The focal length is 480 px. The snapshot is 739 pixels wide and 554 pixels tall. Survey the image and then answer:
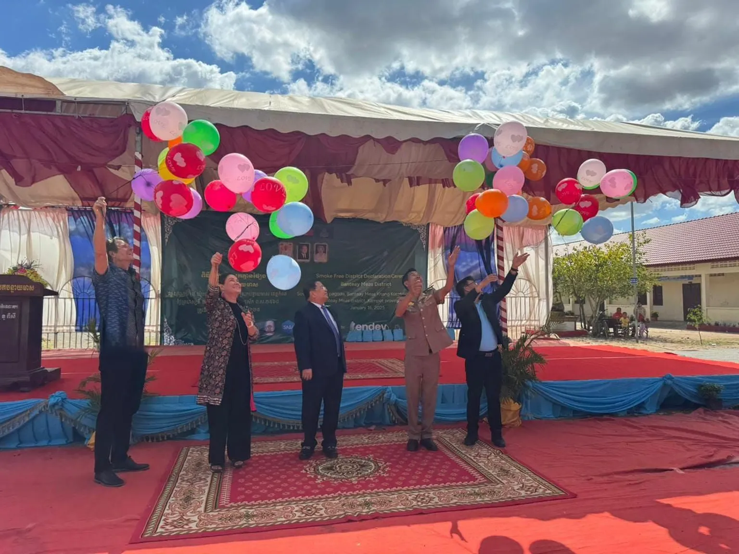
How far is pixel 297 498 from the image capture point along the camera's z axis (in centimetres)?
279

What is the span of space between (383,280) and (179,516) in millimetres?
6988

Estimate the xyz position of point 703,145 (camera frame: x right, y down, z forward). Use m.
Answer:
(3.44, -1.35, 4.93)

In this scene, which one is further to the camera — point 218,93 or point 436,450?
point 218,93

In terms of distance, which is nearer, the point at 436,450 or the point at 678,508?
the point at 678,508

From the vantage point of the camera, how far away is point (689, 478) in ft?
10.6

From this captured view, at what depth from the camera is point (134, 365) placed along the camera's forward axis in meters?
3.18

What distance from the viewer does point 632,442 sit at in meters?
4.00

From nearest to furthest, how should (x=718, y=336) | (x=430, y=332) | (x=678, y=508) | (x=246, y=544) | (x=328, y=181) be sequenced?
(x=246, y=544), (x=678, y=508), (x=430, y=332), (x=328, y=181), (x=718, y=336)

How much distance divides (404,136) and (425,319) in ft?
5.58

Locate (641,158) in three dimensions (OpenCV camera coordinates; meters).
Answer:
(2.96, -1.29, 5.21)

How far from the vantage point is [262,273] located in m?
8.82

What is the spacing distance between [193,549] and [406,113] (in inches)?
161

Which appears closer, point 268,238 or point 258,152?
point 258,152

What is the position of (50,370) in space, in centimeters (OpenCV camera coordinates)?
(-318, 93, 477)

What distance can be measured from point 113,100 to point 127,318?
1.95m

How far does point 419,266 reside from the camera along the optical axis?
9.41 meters

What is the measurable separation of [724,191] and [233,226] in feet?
17.9

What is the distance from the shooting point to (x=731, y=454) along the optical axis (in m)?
3.66

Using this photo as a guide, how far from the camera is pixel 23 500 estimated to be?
9.11ft

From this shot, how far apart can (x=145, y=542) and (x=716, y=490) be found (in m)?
3.34

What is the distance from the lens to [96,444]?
3025mm

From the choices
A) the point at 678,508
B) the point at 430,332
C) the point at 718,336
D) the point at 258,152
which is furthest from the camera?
the point at 718,336
